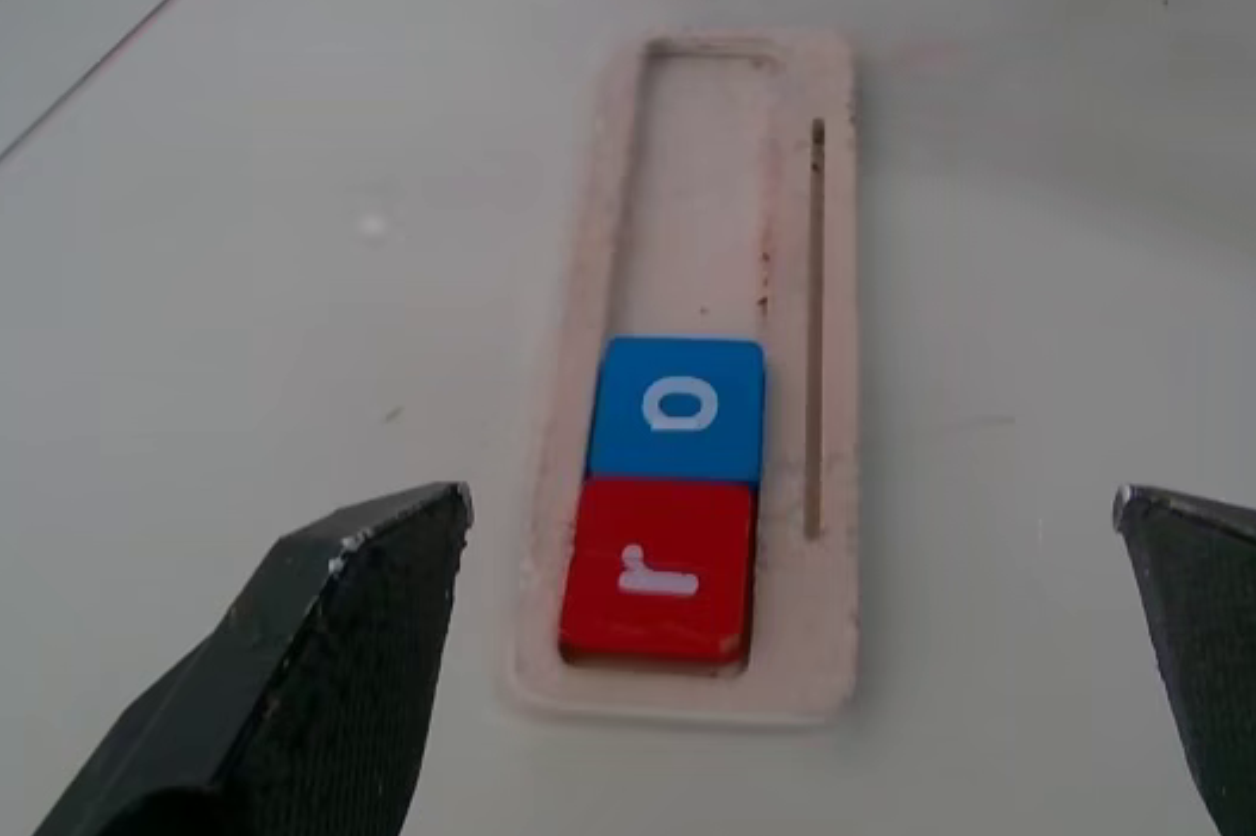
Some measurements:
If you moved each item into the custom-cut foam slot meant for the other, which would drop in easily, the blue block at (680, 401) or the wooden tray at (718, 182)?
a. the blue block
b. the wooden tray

a. the blue block

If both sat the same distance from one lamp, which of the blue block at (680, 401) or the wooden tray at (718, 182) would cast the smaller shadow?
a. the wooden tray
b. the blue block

b. the blue block

